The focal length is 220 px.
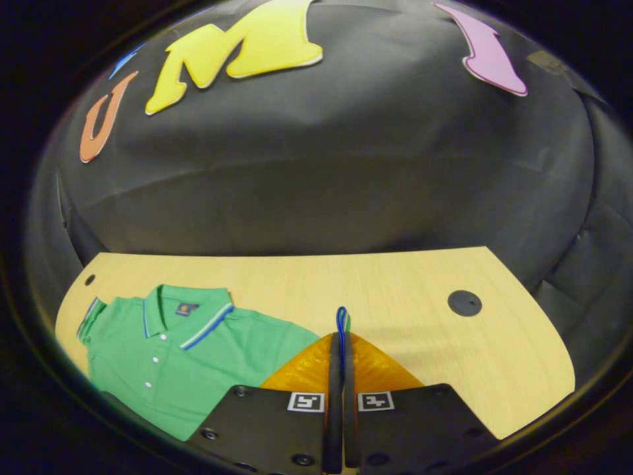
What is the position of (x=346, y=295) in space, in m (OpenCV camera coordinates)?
(0.039, 0.089, 0.271)

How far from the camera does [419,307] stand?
23.1 cm

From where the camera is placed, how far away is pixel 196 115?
24.5 cm

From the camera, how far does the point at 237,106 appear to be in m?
0.238

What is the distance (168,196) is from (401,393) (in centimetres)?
45.3

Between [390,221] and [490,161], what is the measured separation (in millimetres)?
219

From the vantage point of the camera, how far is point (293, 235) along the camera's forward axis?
36.1 cm

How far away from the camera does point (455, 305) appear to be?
0.720ft

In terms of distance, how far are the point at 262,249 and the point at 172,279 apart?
198 mm

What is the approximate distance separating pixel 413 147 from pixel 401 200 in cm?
9.6

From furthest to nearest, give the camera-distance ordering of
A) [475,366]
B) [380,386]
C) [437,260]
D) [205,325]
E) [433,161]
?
[437,260] > [433,161] > [205,325] > [475,366] > [380,386]

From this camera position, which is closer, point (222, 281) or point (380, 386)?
point (380, 386)

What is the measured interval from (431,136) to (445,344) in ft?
1.016

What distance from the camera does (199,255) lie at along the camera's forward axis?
40.7 cm

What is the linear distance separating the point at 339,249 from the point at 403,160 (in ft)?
0.663

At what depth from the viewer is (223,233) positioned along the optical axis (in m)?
0.370

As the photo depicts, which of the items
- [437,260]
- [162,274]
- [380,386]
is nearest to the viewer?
[380,386]

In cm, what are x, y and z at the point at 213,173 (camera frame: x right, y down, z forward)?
(-17.0, -11.8, 30.1)

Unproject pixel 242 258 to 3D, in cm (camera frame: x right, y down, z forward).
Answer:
(-14.1, 4.3, 37.9)

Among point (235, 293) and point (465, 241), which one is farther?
point (465, 241)

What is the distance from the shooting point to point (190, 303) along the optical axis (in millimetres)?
267

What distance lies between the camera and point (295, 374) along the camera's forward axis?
8.2 cm

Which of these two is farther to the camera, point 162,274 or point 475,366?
point 162,274
